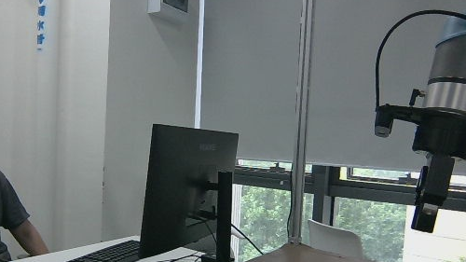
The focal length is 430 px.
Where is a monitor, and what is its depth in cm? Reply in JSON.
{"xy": [186, 210], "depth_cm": 115.0}
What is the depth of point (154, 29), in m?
2.57
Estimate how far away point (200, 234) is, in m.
1.25
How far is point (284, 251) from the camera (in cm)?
125.8
